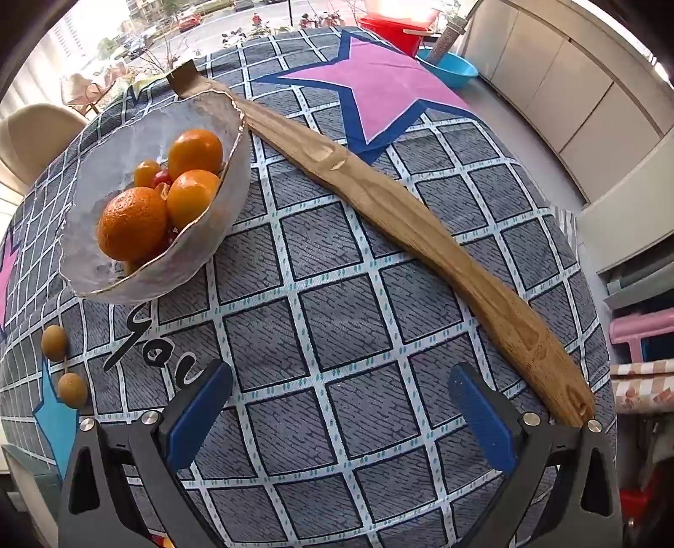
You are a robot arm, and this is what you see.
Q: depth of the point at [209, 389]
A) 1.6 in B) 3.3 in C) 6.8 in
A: B
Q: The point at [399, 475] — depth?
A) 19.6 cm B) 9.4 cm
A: B
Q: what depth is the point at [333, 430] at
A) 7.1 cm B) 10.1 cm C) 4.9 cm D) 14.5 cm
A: B
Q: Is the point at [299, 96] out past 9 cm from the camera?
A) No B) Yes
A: B
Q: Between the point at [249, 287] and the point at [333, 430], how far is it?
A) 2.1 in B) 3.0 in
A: B
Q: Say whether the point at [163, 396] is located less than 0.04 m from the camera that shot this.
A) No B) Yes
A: A
